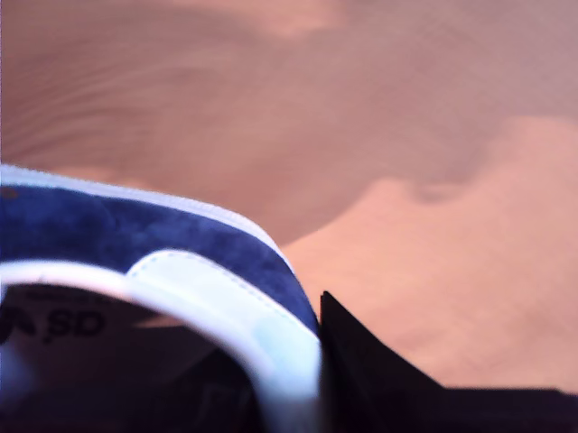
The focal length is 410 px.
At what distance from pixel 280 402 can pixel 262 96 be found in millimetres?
168

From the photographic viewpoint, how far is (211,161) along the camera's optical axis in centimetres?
21.9

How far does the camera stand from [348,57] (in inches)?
7.99

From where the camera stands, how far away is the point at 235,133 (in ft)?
0.704

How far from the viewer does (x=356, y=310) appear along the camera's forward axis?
0.230 meters

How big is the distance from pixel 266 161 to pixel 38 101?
4.90 inches

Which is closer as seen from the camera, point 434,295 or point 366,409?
point 366,409

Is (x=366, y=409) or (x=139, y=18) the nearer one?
(x=366, y=409)

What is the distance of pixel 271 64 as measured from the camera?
0.206 m

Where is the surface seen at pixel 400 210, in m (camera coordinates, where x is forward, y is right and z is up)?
(0.217, 0.056, 0.003)

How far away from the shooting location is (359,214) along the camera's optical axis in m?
0.219

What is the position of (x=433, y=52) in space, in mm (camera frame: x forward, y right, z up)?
(200, 67, 80)

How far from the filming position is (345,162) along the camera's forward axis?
0.214m

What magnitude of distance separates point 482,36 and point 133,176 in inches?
7.50

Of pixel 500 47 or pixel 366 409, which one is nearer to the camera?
pixel 366 409

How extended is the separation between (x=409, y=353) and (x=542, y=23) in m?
0.181

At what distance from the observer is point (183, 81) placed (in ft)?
0.691

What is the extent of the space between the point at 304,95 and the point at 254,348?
0.532 ft

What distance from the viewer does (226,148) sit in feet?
0.711

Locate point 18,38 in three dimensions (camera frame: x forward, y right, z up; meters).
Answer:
(0.211, -0.142, 0.092)
